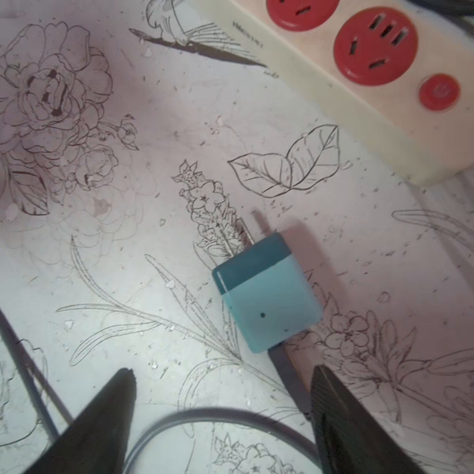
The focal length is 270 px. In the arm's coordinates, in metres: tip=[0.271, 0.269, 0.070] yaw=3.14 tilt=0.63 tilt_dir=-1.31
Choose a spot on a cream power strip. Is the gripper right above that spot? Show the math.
Cream power strip: at (416, 96)
Spot straight below the gripper: (243, 341)
Error right in the image ≈ 0.085 m
Error up in the image ≈ 0.112 m
Image right, in the arm's axes = (cos(yaw), sin(yaw)) = (cos(3.14), sin(3.14)) = (-1.000, 0.002)
Image up, in the arm's axes = (-sin(yaw), cos(yaw)) = (-0.002, -1.000)
Move = error right × image right + error up × image up = 0.085 × (-1.000, 0.002) + 0.112 × (-0.002, -1.000) = (-0.085, -0.112) m
Goal = tip + move = (0.271, 0.269) + (-0.085, -0.112) = (0.186, 0.157) m
Length of the move = √((-0.085)² + (-0.112)²) = 0.141 m
Lined up (within 0.02 m)? 0.141 ≥ 0.02, so no
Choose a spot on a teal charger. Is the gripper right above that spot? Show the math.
Teal charger: at (266, 292)
Spot straight below the gripper: (243, 341)
Error right in the image ≈ 0.015 m
Error up in the image ≈ 0.028 m
Image right, in the arm's axes = (cos(yaw), sin(yaw)) = (cos(3.14), sin(3.14)) = (-1.000, 0.002)
Image up, in the arm's axes = (-sin(yaw), cos(yaw)) = (-0.002, -1.000)
Move = error right × image right + error up × image up = 0.015 × (-1.000, 0.002) + 0.028 × (-0.002, -1.000) = (-0.015, -0.028) m
Goal = tip + move = (0.271, 0.269) + (-0.015, -0.028) = (0.256, 0.241) m
Length of the move = √((-0.015)² + (-0.028)²) = 0.032 m
Lined up (within 0.02 m)? 0.032 ≥ 0.02, so no
